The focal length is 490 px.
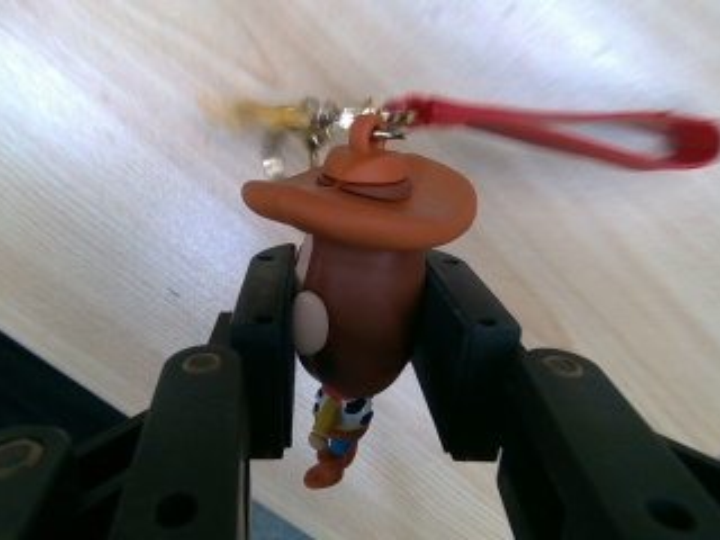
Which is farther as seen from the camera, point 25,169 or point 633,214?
point 633,214

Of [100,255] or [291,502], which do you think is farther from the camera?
[291,502]

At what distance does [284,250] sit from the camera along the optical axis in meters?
0.107

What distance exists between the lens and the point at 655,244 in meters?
0.183

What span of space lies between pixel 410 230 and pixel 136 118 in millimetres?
119

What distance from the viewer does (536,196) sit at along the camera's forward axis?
175mm

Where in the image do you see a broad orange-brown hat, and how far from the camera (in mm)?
(363,223), 79 mm

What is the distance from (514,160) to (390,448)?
0.391ft

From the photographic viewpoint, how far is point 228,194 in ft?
0.540

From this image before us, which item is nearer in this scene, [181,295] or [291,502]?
[181,295]

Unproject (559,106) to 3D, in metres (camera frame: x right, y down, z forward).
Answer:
(0.065, -0.054, 0.167)

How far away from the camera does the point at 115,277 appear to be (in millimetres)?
169

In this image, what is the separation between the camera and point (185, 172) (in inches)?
6.34

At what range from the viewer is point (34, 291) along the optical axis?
16.7cm

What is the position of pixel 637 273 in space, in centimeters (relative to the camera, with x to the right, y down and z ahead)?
(10.0, 0.1, 18.6)

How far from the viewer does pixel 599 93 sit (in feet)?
0.547

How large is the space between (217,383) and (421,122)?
12.2 cm

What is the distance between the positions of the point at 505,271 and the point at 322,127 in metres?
0.082
